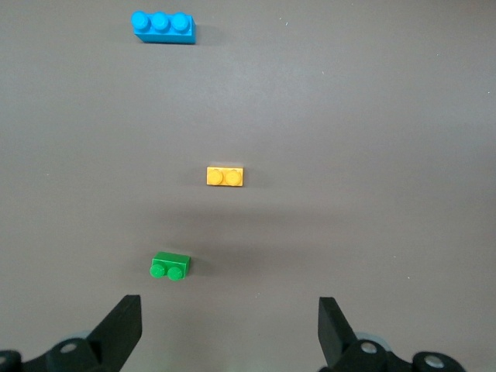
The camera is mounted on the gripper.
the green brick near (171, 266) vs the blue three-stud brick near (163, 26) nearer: blue three-stud brick
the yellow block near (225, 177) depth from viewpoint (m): 0.529
